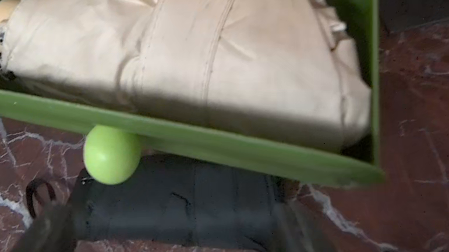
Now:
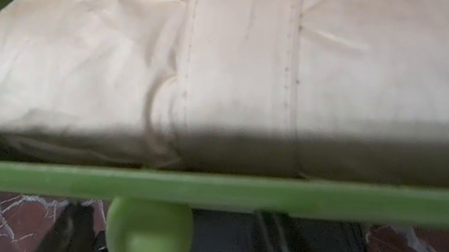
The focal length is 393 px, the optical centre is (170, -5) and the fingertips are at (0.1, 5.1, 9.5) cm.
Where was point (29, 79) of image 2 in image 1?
[44, 44]
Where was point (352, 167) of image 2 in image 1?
[238, 128]
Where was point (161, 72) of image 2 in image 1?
[130, 52]
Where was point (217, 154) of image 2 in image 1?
[159, 109]
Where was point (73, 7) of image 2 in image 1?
[78, 1]
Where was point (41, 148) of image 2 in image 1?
[47, 91]
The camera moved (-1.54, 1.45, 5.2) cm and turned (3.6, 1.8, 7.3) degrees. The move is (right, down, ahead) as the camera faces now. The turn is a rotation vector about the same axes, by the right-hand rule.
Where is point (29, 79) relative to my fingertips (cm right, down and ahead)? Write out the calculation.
Same point in image 1: (44, 44)
Lens distortion: small
Without the rotation = (44, 44) rotated by (-3.6, -1.8, -7.3) degrees = (38, 87)
Shift in x = 38 − 29 = 9 px, too small to triangulate
Estimated depth ≈ 10.8 cm
Right of the camera = (x − centre x) × depth ÷ focal length = (29 − 170) × 10.8 ÷ 393 = -3.9 cm
Down from the camera = (y − centre y) × depth ÷ focal length = (79 − (-5)) × 10.8 ÷ 393 = 2.3 cm
Offset = (right, down, depth) − fingertips = (-3.9, 2.3, 10.8) − (0.1, 5.1, 9.5) = (-4.0, -2.8, 1.3) cm
Between the fingers? no
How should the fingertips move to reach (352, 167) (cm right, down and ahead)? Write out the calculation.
Same point in image 1: (238, 128)
Lens distortion: small
Without the rotation = (238, 128) rotated by (-3.6, -1.8, -7.3) degrees = (245, 146)
Shift in x = 245 − 352 = -107 px
Pixels from centre = 245 − 170 = 75 px
Depth = (focal length × move right − pixels from centre × move ahead) ÷ shift = (393 × (-1.54) − 75 × 5.2) ÷ (-107) = (-605.22 − 390) ÷ (-107) = -995.22 ÷ (-107) = 9.3 cm
Right of the camera ≈ 4.3 cm
Down from the camera ≈ 3.8 cm
Offset = (right, down, depth) − fingertips = (4.3, 3.8, 9.3) − (0.1, 5.1, 9.5) = (4.2, -1.3, -0.2) cm
Between the fingers? maybe
